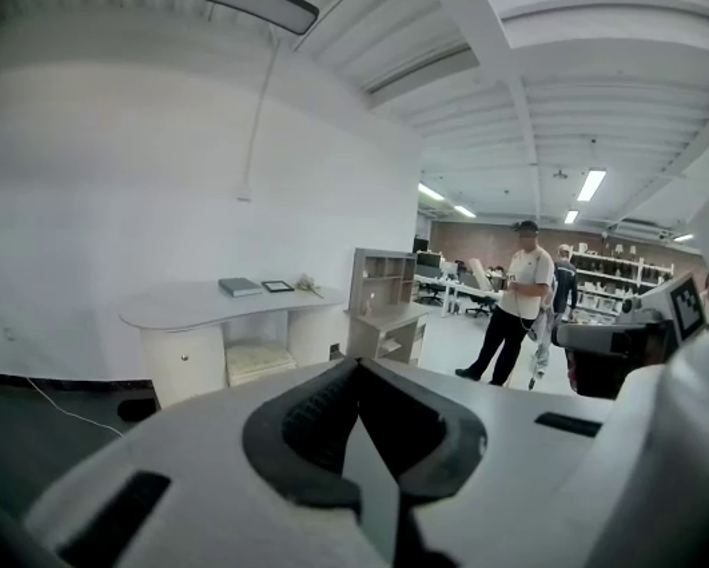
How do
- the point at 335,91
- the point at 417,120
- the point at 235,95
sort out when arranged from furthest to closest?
1. the point at 417,120
2. the point at 335,91
3. the point at 235,95

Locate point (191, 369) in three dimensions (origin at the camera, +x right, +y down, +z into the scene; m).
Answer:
(-0.688, 0.382, 0.703)

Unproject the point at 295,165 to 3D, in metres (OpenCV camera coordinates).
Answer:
(-0.444, -0.879, 1.312)

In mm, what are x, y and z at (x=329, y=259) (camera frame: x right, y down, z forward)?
(-218, -205, 1704)

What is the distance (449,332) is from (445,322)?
430 millimetres

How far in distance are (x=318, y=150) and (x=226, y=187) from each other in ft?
2.568

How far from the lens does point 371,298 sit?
216.8 cm

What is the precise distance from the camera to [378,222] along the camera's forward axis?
6.570 ft

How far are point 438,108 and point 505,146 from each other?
1.158 metres

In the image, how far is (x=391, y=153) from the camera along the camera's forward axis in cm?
192.6

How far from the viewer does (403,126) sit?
6.442 feet

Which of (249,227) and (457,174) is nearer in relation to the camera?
(249,227)

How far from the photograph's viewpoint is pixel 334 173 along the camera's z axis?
154.0cm

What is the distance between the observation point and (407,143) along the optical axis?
206.3 centimetres

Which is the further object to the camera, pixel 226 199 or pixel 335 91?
pixel 335 91

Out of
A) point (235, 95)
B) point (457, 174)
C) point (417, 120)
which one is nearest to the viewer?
point (235, 95)

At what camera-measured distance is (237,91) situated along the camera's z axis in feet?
2.889

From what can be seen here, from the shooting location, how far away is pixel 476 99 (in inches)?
52.36

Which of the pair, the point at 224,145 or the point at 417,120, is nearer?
the point at 224,145

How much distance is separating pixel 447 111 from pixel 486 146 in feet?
3.026

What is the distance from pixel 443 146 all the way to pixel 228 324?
334.7cm

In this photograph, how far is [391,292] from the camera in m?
2.355

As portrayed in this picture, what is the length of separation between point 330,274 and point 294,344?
71.8cm
